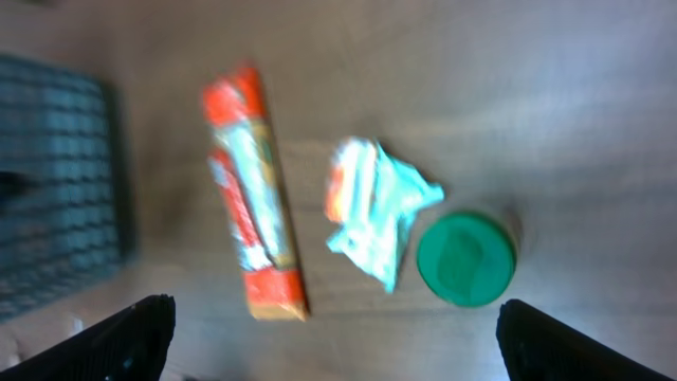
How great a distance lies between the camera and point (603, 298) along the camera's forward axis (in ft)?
0.853

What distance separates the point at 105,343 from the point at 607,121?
30.9 centimetres

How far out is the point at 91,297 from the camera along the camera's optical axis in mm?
718

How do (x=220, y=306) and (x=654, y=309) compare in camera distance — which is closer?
(x=654, y=309)

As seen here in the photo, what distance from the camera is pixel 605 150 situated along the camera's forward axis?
0.247m

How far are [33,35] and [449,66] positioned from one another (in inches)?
33.05

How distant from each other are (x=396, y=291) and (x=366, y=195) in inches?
4.24

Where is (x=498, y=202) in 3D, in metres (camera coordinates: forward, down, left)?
(0.289, 0.011, -0.138)

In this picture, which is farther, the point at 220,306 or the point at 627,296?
the point at 220,306

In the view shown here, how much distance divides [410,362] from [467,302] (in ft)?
0.526

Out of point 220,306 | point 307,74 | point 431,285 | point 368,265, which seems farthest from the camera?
point 220,306

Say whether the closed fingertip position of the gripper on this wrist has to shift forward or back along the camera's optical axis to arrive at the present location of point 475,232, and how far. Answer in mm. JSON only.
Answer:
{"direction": "forward", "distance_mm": 126}

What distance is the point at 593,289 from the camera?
0.262 metres

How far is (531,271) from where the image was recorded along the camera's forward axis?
0.929 feet

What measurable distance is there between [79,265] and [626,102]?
69.8 cm

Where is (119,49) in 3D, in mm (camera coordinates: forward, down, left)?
(544, -224, 346)

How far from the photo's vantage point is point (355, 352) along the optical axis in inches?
15.23

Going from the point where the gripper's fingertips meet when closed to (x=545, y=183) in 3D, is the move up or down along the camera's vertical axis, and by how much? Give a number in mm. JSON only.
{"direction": "up", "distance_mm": 39}

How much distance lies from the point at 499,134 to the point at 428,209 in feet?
0.290

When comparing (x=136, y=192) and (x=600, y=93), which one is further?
(x=136, y=192)

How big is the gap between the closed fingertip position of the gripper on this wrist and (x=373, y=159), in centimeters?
23.0

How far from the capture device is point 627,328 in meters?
0.255

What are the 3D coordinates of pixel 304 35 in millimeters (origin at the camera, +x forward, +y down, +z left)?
(364, -163, 33)

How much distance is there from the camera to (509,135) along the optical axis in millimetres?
277

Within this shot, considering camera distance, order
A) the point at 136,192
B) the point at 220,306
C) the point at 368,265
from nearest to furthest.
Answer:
the point at 368,265
the point at 220,306
the point at 136,192

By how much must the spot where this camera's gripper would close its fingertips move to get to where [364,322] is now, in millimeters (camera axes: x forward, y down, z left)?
(280, 111, -32)

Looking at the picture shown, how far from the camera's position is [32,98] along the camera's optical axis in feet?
1.596
